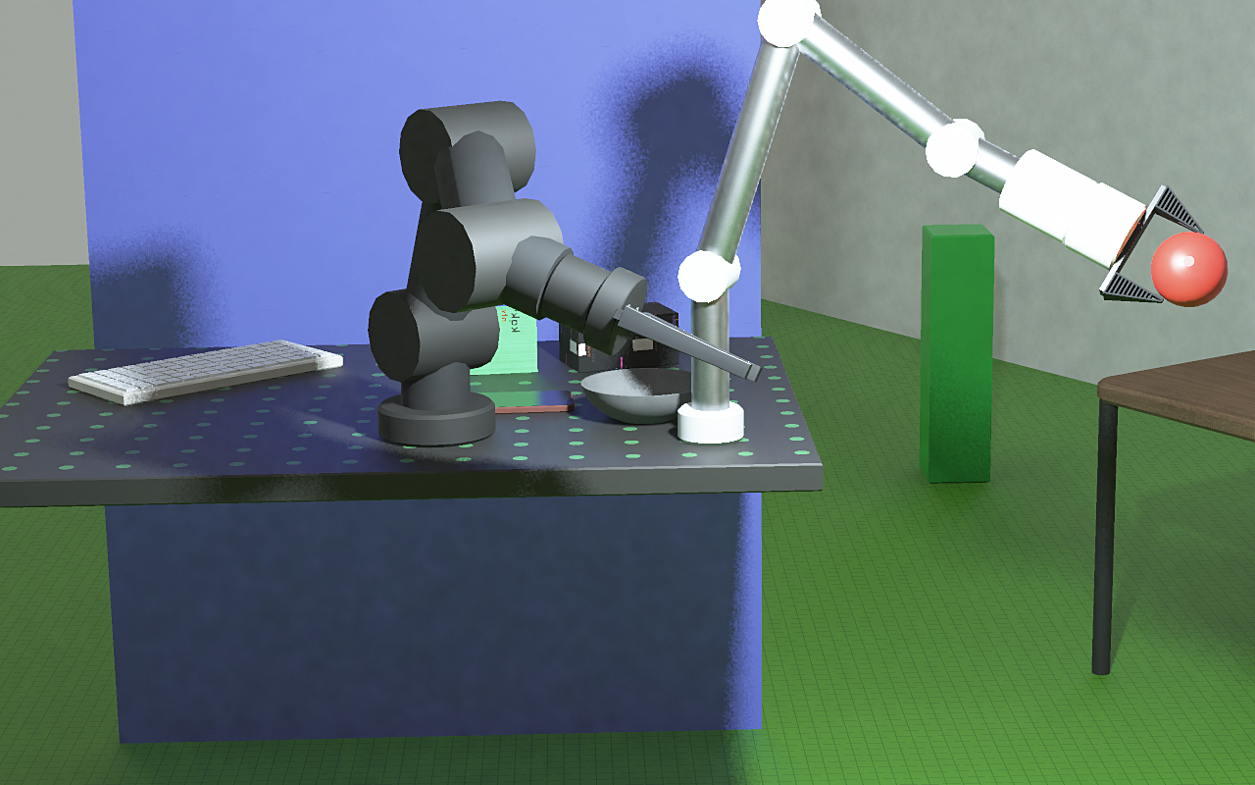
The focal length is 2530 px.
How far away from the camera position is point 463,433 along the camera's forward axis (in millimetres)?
2689

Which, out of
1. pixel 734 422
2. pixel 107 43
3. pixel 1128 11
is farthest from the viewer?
pixel 1128 11

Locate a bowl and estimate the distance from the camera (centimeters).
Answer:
(639,393), 285.4 centimeters

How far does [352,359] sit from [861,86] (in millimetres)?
838

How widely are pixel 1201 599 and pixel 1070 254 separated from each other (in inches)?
67.21

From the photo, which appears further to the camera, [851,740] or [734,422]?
[851,740]

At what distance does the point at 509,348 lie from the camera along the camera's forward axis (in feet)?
9.921

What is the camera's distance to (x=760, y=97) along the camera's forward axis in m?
2.589

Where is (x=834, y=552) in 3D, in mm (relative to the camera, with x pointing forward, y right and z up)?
(4543, 372, -288)

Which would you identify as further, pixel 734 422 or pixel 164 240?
pixel 164 240

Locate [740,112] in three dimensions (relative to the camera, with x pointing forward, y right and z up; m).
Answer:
(2.608, 0.117, 0.288)

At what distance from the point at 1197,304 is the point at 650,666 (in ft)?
4.451

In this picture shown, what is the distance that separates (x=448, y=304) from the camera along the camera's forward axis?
2372 mm

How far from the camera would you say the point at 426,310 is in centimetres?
266.5

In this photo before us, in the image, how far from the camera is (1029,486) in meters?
4.963

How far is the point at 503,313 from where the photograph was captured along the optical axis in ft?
9.886

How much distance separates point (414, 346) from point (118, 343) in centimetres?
100.0

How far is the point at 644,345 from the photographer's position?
120.06 inches
